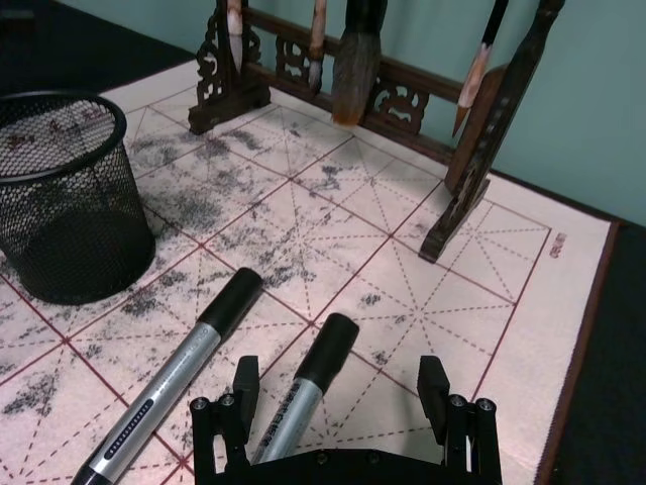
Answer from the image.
the surface at x=489, y=465 z distance from camera ... 11.5 centimeters
viewer distance to the surface at x=463, y=71 ... 36.8 centimeters
the surface at x=301, y=262 depth from viewpoint ... 28.1 centimeters
range the surface at x=492, y=448 to the surface at x=131, y=186 ... 22.6 centimeters
the surface at x=363, y=136 depth value ... 40.4 centimeters
point-to-point distance the surface at x=463, y=71–the surface at x=489, y=465 ... 35.0 centimeters
distance from the surface at x=431, y=83 to the surface at x=363, y=136 ... 14.1 centimeters
the surface at x=131, y=186 distance from viewpoint ... 23.8 centimeters
